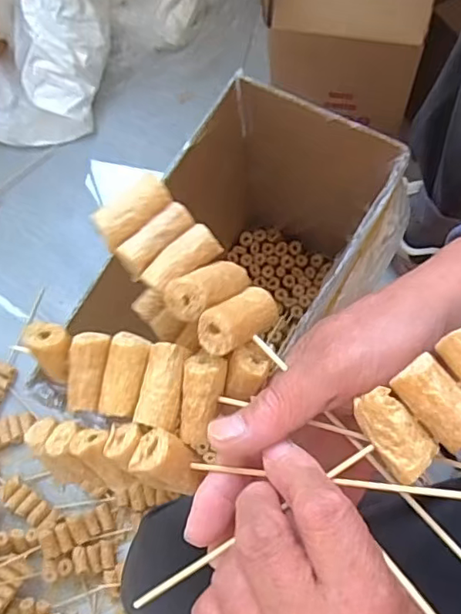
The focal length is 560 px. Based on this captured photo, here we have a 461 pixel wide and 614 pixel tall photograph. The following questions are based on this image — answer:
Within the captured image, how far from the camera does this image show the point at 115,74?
992mm

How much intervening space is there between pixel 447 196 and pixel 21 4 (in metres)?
0.687

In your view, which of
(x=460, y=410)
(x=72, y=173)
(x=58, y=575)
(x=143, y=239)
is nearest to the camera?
(x=460, y=410)

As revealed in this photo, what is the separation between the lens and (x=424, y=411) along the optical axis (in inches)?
7.95

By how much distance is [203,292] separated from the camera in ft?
0.789

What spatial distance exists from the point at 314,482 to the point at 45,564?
646mm

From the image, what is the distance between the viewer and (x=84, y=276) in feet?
2.944

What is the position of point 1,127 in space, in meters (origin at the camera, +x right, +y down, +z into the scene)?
(-0.364, -0.277, 0.972)

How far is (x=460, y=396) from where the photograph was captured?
20.0 centimetres

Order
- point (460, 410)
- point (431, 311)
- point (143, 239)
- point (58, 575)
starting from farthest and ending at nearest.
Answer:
point (58, 575)
point (143, 239)
point (431, 311)
point (460, 410)

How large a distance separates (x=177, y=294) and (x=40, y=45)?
0.824 meters

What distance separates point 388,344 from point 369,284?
0.410 metres

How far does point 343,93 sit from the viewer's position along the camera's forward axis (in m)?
0.811

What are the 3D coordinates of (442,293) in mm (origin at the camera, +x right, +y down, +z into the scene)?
(91, -4, 232)

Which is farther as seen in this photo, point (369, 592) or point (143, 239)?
point (143, 239)

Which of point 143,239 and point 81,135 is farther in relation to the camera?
point 81,135

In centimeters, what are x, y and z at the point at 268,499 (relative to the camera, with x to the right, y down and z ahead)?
(1.6, 7.7, 20.9)

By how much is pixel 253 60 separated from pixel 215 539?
0.946 metres

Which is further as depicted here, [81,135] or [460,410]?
[81,135]

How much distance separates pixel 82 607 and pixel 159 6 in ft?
3.040

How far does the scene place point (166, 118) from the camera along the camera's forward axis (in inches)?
39.04

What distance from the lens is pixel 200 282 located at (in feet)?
0.791

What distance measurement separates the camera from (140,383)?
256 millimetres
